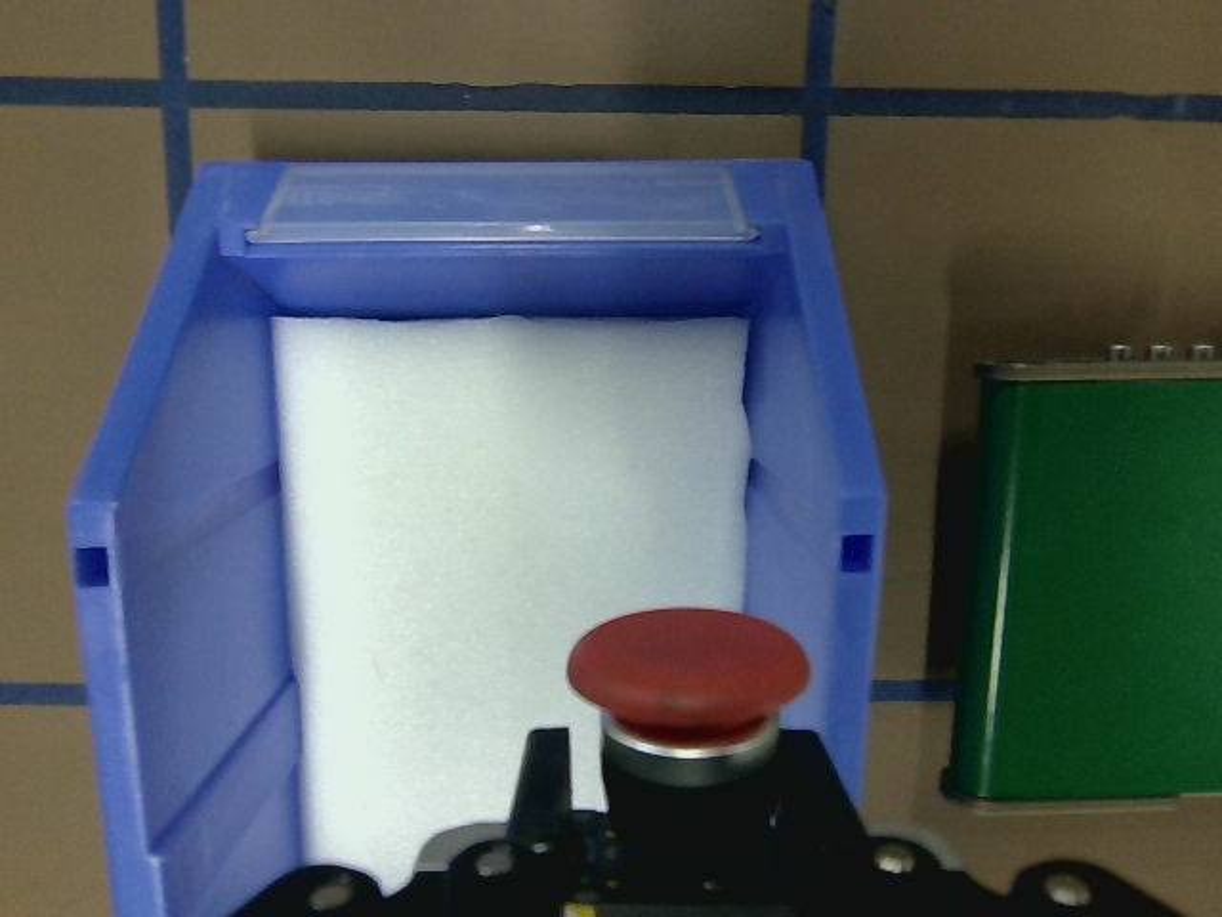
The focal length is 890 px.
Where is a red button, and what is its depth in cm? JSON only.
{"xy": [684, 677], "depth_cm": 12.7}
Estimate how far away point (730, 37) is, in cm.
32.9
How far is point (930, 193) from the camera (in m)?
0.34
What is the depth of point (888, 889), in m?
0.11
